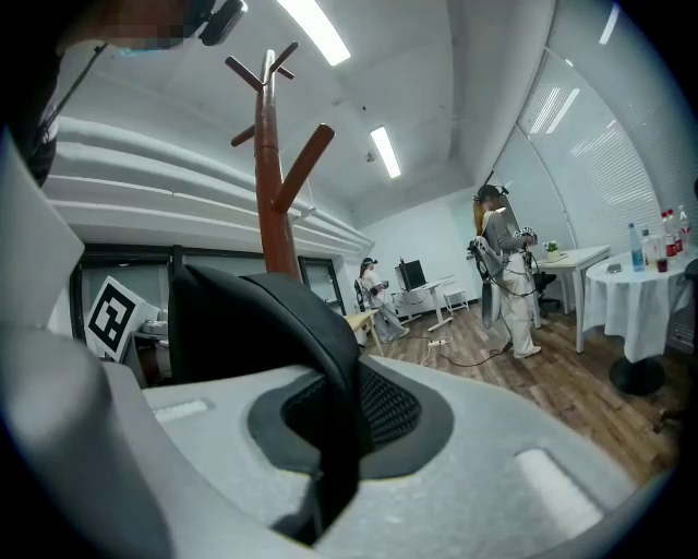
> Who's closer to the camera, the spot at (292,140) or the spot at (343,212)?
Closer: the spot at (292,140)
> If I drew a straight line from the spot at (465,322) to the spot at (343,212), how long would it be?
I get 357 cm.
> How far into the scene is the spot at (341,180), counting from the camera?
The spot at (341,180) sits about 335 cm away.
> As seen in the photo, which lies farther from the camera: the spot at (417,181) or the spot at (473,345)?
The spot at (417,181) is the more distant one.
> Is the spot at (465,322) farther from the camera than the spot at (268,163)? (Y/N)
Y
